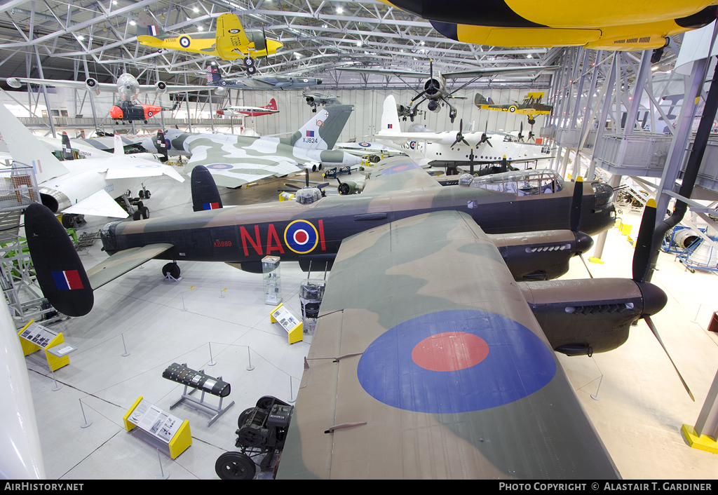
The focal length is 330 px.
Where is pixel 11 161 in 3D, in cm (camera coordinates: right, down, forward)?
(-1169, -289, 1116)

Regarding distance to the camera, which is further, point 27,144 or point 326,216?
point 27,144

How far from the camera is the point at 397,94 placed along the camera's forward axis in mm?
43688

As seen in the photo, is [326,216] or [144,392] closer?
[144,392]

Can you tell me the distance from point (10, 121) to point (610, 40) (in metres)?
14.0

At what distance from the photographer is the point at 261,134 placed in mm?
51062

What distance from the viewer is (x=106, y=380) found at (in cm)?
600

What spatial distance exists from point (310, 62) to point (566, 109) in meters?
27.9

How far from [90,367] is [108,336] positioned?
101cm

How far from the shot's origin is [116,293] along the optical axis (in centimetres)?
905

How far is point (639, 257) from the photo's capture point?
15.5 ft

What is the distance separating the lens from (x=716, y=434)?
476 centimetres

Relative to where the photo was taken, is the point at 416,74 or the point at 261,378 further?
the point at 416,74

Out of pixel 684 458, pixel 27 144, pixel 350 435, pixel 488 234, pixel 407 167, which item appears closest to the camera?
pixel 350 435

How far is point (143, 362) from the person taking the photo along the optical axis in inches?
254

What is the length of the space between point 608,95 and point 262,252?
10883 millimetres

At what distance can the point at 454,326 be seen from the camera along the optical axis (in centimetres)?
401

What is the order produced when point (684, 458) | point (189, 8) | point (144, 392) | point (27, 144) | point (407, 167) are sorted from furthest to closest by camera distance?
point (189, 8)
point (407, 167)
point (27, 144)
point (144, 392)
point (684, 458)

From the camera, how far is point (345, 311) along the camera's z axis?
4.91m

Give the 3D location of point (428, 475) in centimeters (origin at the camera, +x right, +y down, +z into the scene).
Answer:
(52, 169, 245)

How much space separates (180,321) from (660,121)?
105ft

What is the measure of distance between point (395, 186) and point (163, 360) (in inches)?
321

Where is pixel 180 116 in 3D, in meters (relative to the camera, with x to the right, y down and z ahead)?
(-24.99, -18.31, 46.47)
